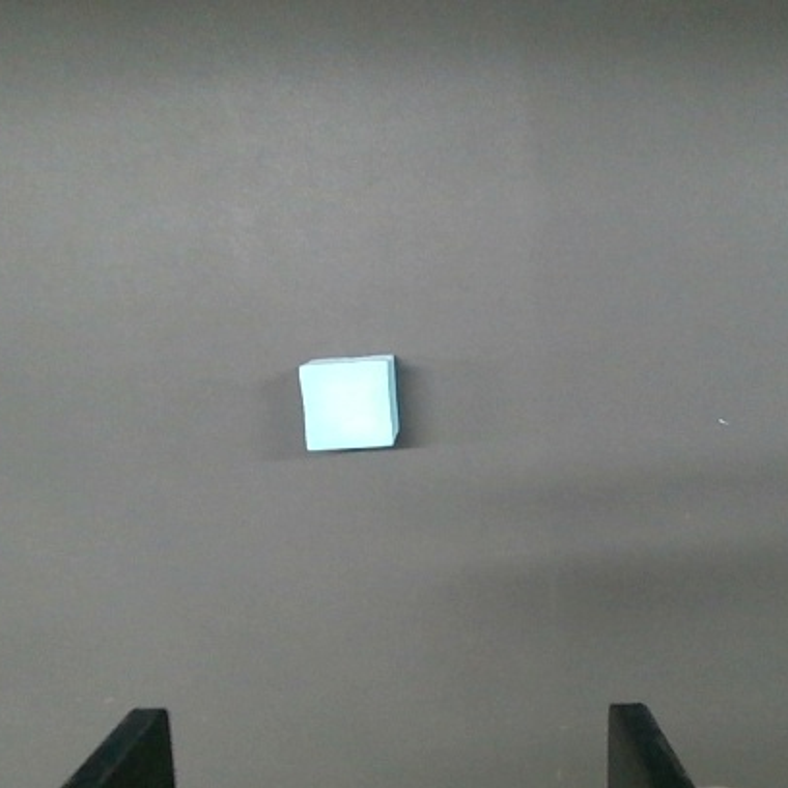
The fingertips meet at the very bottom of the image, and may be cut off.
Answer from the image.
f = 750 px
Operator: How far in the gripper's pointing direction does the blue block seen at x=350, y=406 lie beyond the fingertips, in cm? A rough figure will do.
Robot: In the pointing direction, the distance still to close between the jaws and the blue block seen at x=350, y=406 is 36 cm.
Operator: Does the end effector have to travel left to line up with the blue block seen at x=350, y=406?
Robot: Yes
